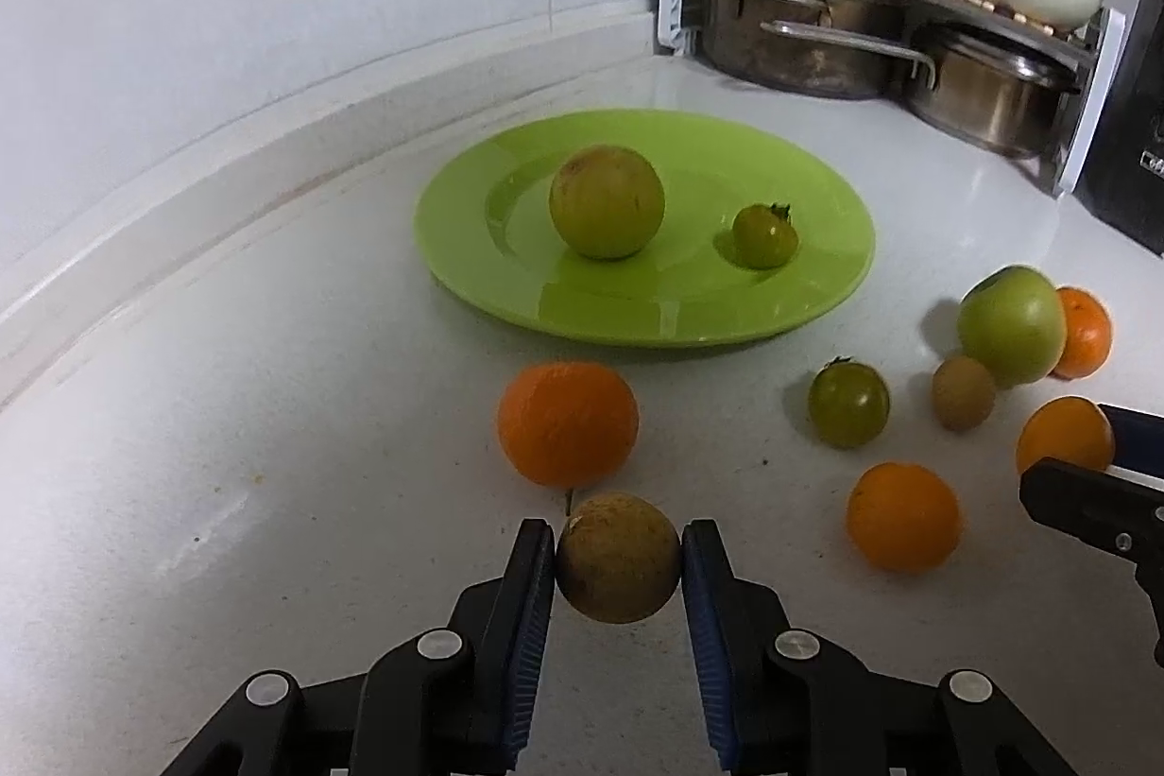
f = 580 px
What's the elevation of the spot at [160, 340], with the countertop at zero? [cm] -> 0.0
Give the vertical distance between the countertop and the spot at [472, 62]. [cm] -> 4.1
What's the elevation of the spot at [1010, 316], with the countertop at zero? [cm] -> 3.7
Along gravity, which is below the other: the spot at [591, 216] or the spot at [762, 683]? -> spot at [591, 216]
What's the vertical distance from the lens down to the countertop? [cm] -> 15.3
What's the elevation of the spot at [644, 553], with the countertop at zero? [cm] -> 4.9
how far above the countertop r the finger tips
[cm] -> 3.4
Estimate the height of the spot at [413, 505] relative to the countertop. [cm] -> 0.0
